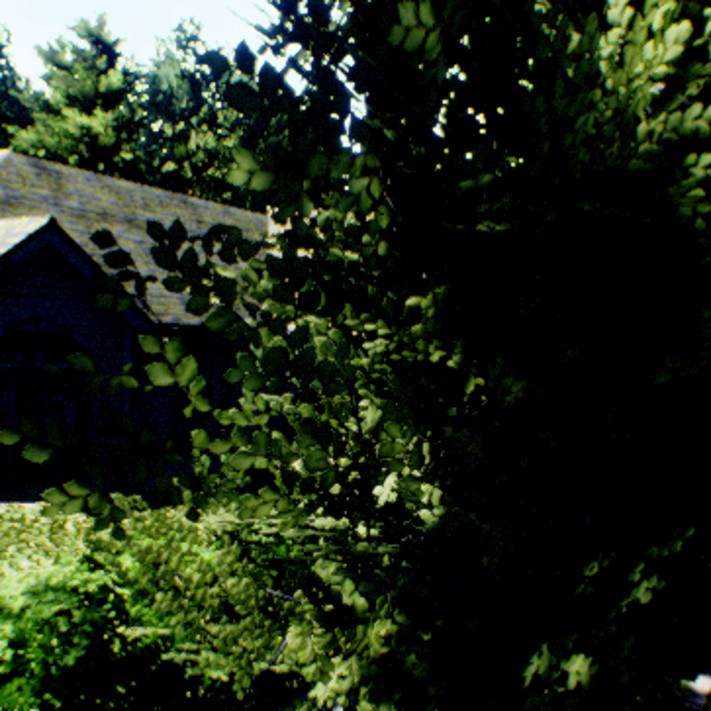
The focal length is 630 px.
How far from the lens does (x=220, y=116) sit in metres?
71.0

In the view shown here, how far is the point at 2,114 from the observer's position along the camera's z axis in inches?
2530

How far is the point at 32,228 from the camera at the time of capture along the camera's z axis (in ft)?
40.5

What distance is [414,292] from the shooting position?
115 inches

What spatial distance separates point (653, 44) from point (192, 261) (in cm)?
125

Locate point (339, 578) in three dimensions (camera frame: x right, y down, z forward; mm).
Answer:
(-62, 842, 2254)

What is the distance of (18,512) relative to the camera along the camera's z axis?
11029 millimetres

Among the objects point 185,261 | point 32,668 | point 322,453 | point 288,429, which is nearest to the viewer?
point 185,261

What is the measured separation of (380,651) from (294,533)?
589 mm

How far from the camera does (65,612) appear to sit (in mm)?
4139

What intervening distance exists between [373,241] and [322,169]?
0.58 meters

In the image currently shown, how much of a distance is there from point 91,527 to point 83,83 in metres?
48.4

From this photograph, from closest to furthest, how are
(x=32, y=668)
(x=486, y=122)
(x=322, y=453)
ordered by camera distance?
1. (x=322, y=453)
2. (x=486, y=122)
3. (x=32, y=668)

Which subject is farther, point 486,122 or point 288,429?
point 288,429

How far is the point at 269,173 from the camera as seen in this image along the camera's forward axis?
214cm

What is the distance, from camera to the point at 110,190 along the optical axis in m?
20.0

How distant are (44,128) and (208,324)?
5652 centimetres

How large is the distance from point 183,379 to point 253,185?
2.37ft

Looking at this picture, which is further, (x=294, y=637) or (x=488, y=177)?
(x=294, y=637)

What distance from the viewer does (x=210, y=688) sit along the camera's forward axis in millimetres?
4894

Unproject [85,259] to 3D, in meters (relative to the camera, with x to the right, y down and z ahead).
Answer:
(-5.45, -1.84, 12.94)

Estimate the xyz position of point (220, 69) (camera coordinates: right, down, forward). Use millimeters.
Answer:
(-389, -800, 1923)
